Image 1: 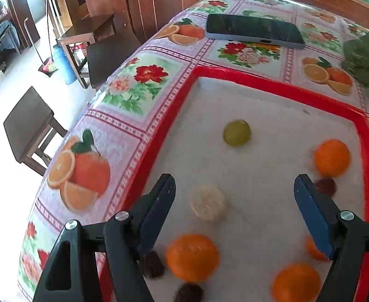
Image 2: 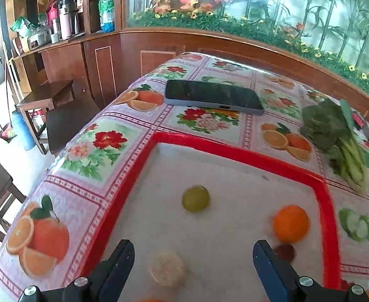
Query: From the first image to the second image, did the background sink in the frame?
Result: yes
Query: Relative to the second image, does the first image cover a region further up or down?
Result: down
